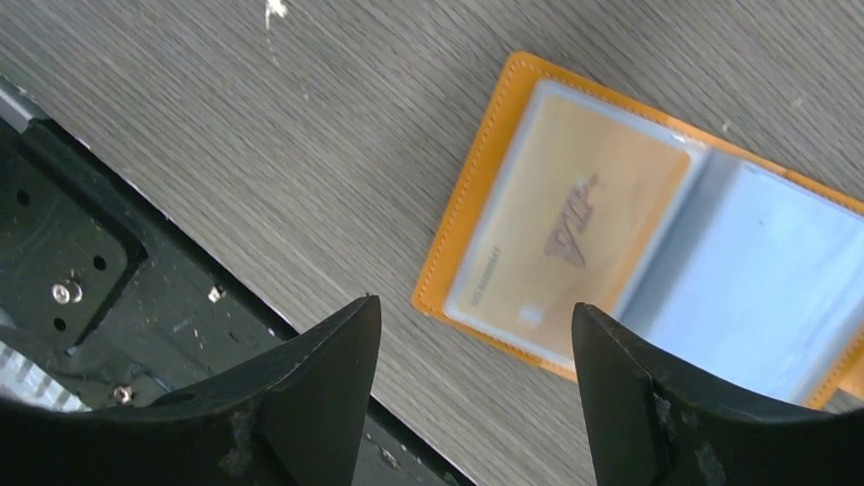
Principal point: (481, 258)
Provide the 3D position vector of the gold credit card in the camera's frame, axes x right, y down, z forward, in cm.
(3.8, -2.7, 16.9)
